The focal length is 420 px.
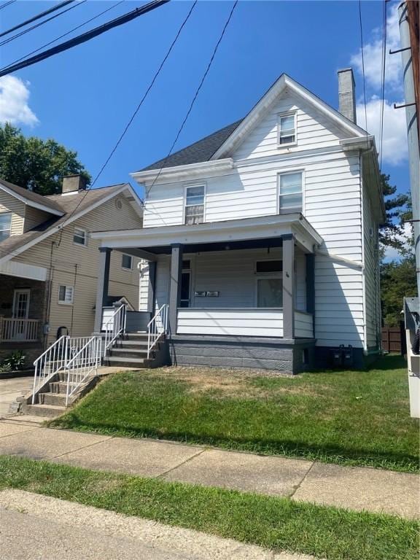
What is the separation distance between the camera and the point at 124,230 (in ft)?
41.6

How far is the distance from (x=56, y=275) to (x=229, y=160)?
30.5 ft

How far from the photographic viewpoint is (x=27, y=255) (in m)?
17.1

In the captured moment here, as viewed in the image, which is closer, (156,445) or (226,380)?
(156,445)

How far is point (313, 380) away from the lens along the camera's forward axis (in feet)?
30.2

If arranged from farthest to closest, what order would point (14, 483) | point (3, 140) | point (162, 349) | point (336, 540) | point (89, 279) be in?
point (3, 140)
point (89, 279)
point (162, 349)
point (14, 483)
point (336, 540)

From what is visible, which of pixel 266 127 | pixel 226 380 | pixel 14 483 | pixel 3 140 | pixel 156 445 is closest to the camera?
pixel 14 483

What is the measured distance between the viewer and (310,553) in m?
2.97

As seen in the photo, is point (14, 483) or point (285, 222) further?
point (285, 222)

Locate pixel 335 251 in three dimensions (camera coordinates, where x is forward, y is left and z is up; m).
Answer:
(12.69, -3.76, 0.85)

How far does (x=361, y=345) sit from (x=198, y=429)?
23.7ft

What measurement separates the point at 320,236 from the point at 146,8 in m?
8.12

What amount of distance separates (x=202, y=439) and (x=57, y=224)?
1490cm

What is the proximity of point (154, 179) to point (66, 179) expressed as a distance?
36.4 ft

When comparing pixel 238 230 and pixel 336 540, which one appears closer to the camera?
pixel 336 540

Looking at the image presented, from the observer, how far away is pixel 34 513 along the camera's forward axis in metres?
3.77

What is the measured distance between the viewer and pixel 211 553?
9.93 ft

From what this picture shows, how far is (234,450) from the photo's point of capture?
5.64 metres

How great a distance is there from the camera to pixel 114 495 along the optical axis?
4059mm

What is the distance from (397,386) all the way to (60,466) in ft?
22.5

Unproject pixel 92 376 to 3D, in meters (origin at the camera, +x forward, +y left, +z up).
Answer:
(9.18, 2.57, -2.10)

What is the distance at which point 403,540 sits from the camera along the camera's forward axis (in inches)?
122

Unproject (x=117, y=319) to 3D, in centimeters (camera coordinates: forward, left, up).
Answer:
(1201, 263, -111)
